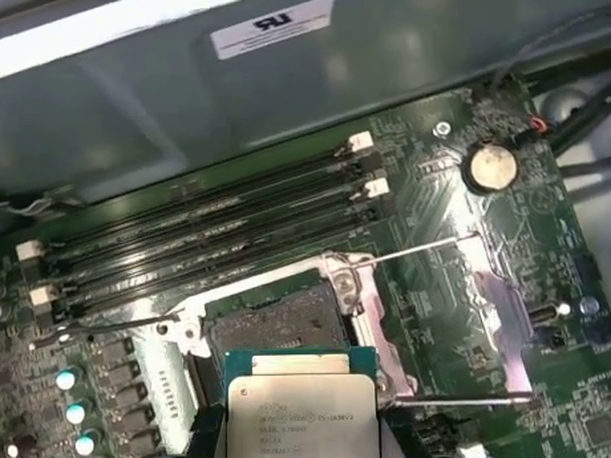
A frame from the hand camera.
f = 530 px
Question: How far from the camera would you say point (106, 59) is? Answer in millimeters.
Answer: That's 112 mm.

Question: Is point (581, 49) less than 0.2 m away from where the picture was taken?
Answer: No

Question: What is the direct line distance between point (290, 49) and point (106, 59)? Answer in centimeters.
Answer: Straight line: 5.2 cm.

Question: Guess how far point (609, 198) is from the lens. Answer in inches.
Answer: 10.2 in or so.

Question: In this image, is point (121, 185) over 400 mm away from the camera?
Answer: No

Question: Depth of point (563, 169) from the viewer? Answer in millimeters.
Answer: Estimated at 256 mm.

